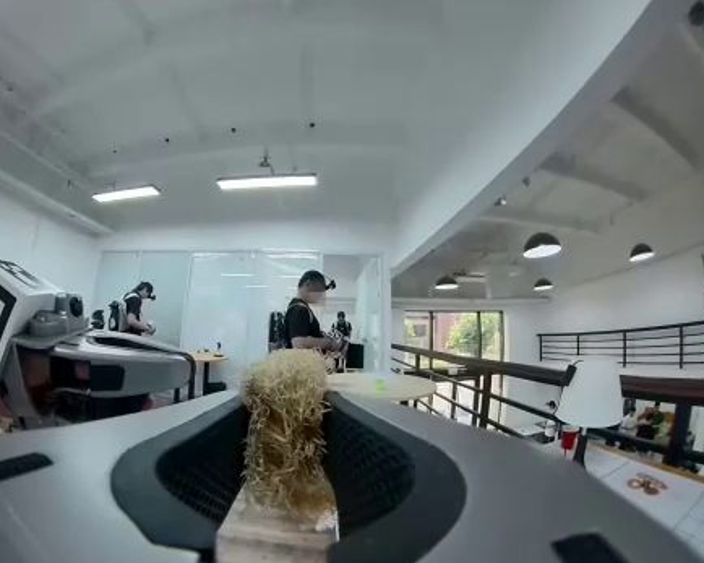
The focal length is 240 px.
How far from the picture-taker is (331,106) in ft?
8.441

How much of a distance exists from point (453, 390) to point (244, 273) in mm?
6477

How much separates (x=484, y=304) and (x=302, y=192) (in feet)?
20.730

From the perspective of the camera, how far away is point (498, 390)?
24.875 feet

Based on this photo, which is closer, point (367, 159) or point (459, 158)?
point (459, 158)

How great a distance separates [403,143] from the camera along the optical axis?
3172 millimetres

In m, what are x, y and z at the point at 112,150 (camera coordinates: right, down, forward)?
(-3.597, -2.110, 2.375)

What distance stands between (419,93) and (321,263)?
262.0 centimetres

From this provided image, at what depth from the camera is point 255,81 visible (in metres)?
2.108

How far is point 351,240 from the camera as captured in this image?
3877 millimetres

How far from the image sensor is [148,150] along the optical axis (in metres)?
2.599

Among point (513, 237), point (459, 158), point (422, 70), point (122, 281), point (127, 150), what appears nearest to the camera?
point (459, 158)

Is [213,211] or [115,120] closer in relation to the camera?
[115,120]

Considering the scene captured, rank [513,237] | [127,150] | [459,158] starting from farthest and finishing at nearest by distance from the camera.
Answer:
[513,237] → [127,150] → [459,158]

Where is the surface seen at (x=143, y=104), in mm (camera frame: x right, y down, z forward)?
(-2453, -2258, 1917)

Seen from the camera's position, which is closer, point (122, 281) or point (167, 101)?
point (167, 101)

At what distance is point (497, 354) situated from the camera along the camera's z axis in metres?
7.515

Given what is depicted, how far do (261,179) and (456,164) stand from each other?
2.008 metres

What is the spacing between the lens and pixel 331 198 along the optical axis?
394.6 cm

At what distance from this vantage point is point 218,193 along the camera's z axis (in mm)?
3631

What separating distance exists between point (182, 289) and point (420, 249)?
361.1 cm

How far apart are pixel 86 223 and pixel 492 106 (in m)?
5.495

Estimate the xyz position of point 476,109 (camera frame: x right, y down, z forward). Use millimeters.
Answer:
(964, -1225, 1555)
